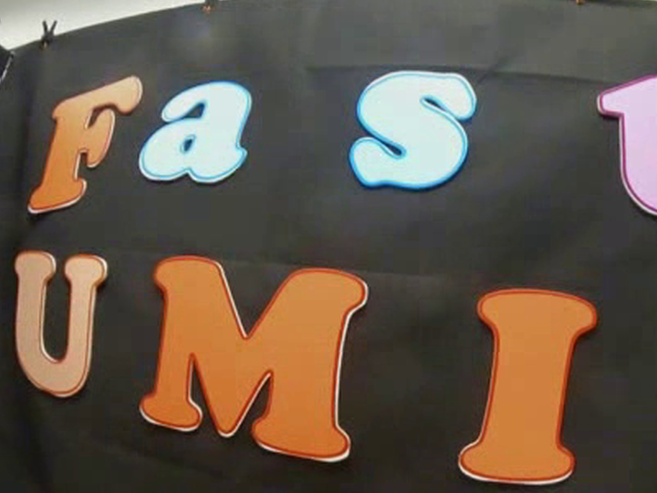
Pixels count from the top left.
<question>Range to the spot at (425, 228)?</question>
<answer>Looks like 30.6 inches.</answer>
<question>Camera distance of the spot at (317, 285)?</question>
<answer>The spot at (317, 285) sits about 31.2 inches away.</answer>
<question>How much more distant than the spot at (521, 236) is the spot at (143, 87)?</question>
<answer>That's about 11.8 inches.</answer>
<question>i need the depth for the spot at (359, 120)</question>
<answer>The spot at (359, 120) sits about 34.0 inches away.</answer>
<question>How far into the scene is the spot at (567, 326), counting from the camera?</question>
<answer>Around 26.6 inches.</answer>
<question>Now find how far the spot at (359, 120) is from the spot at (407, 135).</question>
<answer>3.5 inches</answer>
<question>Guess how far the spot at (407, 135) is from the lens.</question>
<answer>That's 32.8 inches.</answer>
